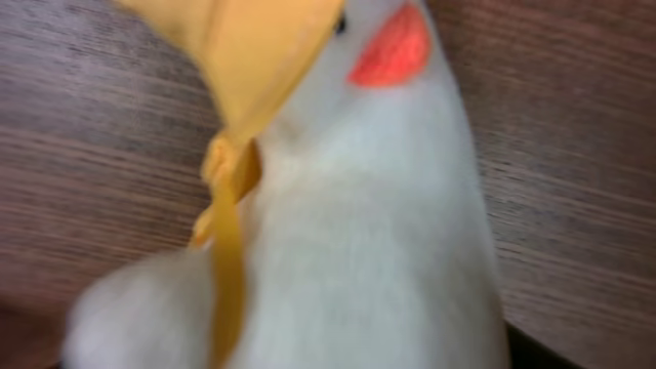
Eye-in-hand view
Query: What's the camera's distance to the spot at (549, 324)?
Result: approximately 126 mm
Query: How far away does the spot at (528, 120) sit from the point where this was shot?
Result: approximately 104 mm
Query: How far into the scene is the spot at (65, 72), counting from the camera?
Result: approximately 95 mm
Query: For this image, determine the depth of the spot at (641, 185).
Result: approximately 112 mm
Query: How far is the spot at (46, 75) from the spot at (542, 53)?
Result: approximately 146 mm
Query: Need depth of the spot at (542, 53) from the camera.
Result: approximately 99 mm
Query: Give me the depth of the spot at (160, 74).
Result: approximately 96 mm
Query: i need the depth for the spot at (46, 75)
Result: approximately 95 mm
